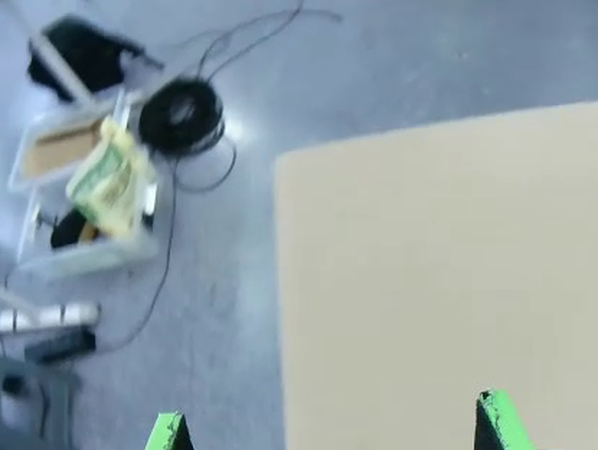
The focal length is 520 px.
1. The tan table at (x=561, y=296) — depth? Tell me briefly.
The camera is 41 cm from the tan table at (x=561, y=296).
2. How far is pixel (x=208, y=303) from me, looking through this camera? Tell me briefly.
158 cm.
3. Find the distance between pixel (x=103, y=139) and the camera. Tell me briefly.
Approximately 157 cm.
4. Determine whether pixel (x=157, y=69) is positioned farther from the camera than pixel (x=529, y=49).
Yes
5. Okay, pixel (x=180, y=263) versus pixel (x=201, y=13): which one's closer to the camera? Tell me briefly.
Pixel (x=180, y=263) is nearer.
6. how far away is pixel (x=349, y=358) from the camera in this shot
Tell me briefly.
Roughly 44 cm.
